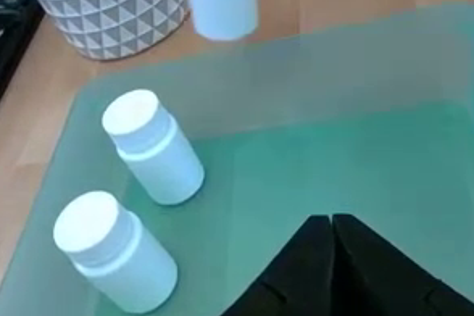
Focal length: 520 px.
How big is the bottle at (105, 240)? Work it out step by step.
Actual size ≈ 7.6 cm
Edge pixels: (68, 203), (165, 300)
Size in pixels = sqrt((165 - 68)^2 + (300 - 203)^2) = 137 px
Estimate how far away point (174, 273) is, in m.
0.302
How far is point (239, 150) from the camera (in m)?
0.356
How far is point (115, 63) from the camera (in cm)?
47.1
